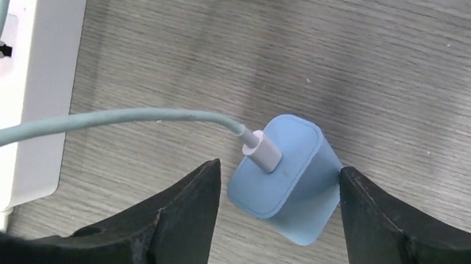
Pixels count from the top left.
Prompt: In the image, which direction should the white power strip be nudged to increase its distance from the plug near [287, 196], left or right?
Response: Left.

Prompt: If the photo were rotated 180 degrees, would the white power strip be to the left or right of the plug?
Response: Right.

